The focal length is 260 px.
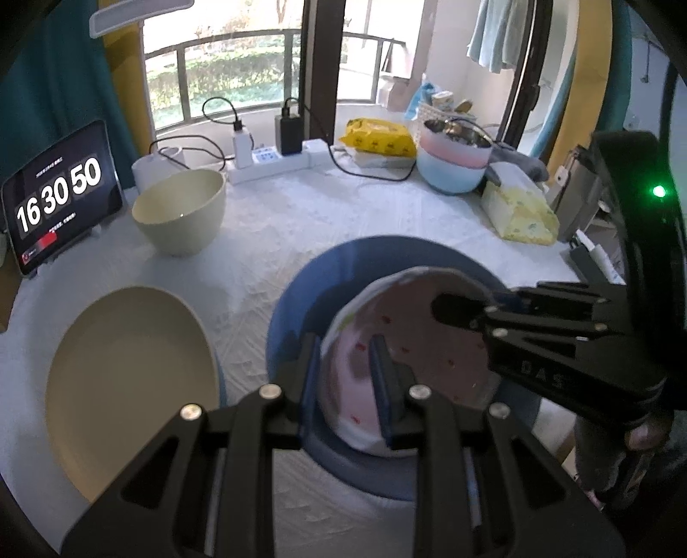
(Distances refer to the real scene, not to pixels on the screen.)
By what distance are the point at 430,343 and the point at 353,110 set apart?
209.2 centimetres

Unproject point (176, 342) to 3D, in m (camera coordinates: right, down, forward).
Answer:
(-0.136, 0.054, 0.183)

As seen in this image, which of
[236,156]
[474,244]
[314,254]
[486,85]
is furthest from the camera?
[486,85]

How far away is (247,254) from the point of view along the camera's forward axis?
277 mm

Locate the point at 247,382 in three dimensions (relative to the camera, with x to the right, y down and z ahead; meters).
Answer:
(-0.073, 0.083, 0.186)

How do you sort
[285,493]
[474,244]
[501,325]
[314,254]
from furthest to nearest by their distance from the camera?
1. [474,244]
2. [314,254]
3. [285,493]
4. [501,325]

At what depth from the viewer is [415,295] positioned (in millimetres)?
155

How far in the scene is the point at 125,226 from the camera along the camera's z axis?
0.292 m

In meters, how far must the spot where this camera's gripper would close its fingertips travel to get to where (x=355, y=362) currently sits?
0.021

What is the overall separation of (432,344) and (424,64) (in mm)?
2377

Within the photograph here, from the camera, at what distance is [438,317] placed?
15.3 centimetres

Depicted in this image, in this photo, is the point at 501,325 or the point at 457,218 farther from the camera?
the point at 457,218

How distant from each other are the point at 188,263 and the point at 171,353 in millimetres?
116

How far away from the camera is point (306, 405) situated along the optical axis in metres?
0.078

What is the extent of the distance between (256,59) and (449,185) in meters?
1.803

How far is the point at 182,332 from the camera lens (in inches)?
7.10

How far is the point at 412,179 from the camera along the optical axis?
41.6cm

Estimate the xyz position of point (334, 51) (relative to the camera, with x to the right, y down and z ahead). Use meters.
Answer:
(-0.013, -0.467, 0.395)

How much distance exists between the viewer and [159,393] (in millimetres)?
161

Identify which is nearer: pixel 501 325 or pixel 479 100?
pixel 501 325

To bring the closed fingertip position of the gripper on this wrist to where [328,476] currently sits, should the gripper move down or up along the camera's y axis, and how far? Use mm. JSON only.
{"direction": "down", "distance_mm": 103}

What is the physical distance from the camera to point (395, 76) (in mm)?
1644

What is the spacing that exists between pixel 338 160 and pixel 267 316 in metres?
0.332

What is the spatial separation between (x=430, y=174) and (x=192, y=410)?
0.407 m

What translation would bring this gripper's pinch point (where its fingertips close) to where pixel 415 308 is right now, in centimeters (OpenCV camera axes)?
(4.6, -1.5, 2.7)

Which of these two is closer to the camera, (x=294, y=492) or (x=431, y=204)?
(x=294, y=492)

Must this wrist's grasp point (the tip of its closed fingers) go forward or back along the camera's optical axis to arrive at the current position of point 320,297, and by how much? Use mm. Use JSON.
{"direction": "forward", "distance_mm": 39}
